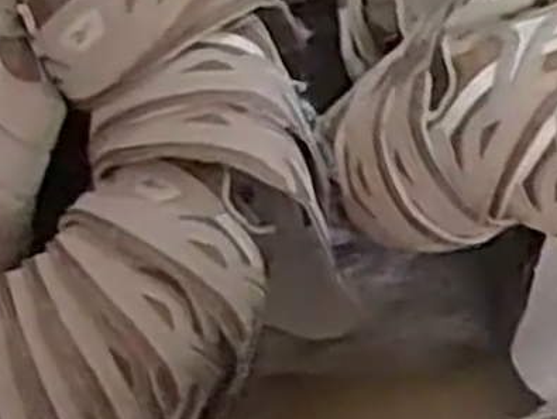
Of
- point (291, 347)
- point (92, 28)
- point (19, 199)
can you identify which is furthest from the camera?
point (291, 347)

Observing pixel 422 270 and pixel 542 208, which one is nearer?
pixel 542 208

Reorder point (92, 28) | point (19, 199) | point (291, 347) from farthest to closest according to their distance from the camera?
point (291, 347)
point (19, 199)
point (92, 28)

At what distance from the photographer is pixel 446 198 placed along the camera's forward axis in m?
0.790

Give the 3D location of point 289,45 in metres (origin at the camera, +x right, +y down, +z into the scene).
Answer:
(0.010, -0.144, 0.987)

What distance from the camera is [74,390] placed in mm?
763

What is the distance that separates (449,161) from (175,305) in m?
0.209

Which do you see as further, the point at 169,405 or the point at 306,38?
the point at 306,38

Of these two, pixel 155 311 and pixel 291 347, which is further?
pixel 291 347

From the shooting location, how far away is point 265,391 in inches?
35.89

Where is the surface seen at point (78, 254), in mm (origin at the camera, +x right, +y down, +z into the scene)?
(-137, 31, 778)

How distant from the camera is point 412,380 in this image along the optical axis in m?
0.931

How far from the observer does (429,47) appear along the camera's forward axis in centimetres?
78.7

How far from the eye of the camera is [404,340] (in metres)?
0.927

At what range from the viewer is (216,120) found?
0.772 metres

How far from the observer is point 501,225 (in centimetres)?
82.8

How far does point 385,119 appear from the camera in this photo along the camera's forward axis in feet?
2.624

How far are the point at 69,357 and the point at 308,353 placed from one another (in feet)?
0.738

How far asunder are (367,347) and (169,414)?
21.8 cm

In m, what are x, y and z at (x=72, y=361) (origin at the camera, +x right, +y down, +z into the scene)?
(-0.136, 0.100, 0.758)

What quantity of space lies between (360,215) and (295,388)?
6.10 inches

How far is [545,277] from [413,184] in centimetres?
21.0
